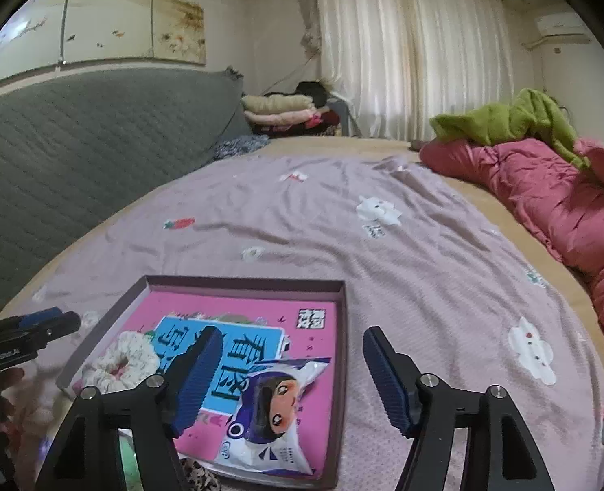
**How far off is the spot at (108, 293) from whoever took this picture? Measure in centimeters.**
32.4 centimeters

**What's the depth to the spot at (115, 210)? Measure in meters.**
0.668 meters

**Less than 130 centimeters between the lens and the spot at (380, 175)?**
Yes

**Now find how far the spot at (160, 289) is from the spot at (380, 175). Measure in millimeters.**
639 millimeters

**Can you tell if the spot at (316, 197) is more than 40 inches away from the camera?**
No

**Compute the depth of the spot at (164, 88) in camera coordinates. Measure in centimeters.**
86.4 centimeters

